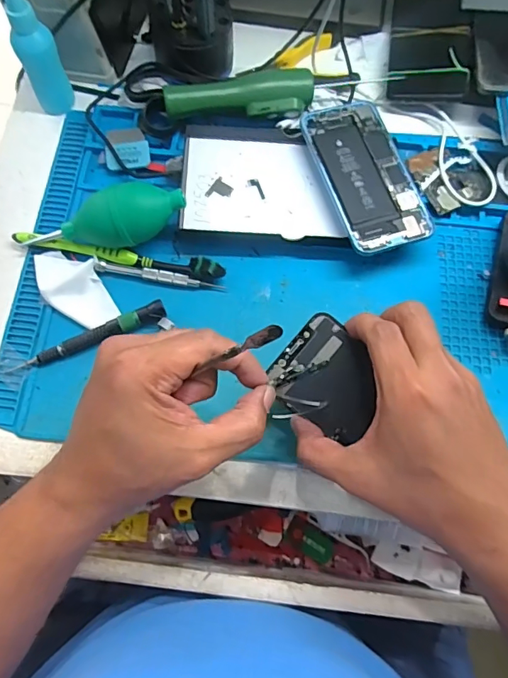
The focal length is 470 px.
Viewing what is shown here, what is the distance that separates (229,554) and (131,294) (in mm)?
255

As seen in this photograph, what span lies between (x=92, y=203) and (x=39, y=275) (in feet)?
0.259

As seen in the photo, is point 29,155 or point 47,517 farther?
point 29,155

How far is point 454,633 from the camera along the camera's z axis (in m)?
0.467

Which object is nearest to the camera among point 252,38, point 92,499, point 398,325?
point 92,499

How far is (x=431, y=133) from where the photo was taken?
18.82 inches

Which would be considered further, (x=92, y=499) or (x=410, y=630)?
(x=410, y=630)

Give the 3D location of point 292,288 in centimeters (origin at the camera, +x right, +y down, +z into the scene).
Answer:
(3.4, -4.4, 40.9)

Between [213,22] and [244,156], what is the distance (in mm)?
119

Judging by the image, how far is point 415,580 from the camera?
15.96 inches

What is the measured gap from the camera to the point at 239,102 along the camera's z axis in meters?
0.427

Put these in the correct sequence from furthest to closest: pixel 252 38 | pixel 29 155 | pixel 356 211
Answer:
1. pixel 252 38
2. pixel 29 155
3. pixel 356 211

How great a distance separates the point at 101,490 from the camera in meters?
0.256

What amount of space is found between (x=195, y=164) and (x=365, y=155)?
0.154 m

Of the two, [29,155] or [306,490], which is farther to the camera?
[29,155]

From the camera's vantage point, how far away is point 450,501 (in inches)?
10.18

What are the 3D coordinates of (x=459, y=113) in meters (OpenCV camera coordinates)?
(0.214, -0.235, 0.489)

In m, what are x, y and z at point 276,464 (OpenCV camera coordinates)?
(0.017, 0.097, 0.364)

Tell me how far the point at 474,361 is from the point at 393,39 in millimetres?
349

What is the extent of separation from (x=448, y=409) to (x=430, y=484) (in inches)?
1.70

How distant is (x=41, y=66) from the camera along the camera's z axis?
424 millimetres

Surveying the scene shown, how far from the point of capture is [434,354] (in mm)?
276

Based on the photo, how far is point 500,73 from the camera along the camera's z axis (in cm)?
44.6
